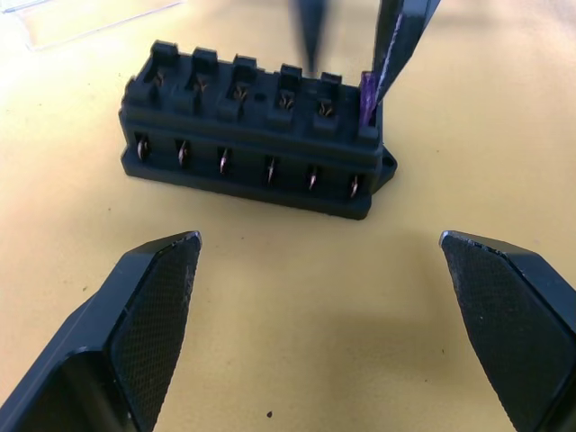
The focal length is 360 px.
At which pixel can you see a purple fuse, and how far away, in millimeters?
[367,98], 114 millimeters

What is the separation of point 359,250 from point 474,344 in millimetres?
45

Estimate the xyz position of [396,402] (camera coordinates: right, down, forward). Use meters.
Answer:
(0.030, 0.052, 0.096)

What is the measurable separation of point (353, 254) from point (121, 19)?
0.172 metres

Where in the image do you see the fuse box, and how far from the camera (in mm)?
(256, 148), 118 mm

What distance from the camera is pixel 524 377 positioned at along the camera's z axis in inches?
2.67

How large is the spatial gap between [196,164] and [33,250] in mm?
61

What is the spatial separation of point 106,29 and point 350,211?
0.159 metres

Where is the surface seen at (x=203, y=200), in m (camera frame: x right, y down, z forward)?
(-0.032, -0.005, 0.133)

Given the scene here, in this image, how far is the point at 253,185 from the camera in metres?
0.127

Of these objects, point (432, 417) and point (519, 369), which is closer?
point (519, 369)

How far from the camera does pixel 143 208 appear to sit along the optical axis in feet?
0.427

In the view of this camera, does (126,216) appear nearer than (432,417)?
No

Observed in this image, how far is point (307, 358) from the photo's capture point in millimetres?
103

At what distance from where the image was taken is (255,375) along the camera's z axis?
100mm

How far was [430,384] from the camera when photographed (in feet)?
0.320

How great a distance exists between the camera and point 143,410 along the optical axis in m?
0.065

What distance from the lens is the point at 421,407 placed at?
95 millimetres

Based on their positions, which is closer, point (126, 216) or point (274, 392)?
point (274, 392)
